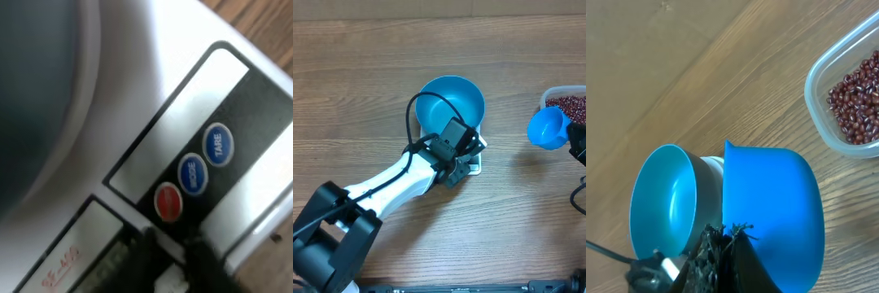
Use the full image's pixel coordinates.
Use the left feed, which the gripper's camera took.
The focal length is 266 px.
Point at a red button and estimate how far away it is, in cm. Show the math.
Pixel: (168, 202)
Endpoints: (168, 183), (168, 222)
Size in the image = 222 - 183 = 39 px
Real size ≈ 1.5 cm
Depth = focal length × real size / size in the image = 266 × 1.5 / 39 = 10.2 cm
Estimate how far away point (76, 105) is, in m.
0.090
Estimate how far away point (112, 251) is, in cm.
10.4
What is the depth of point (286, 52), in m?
0.108
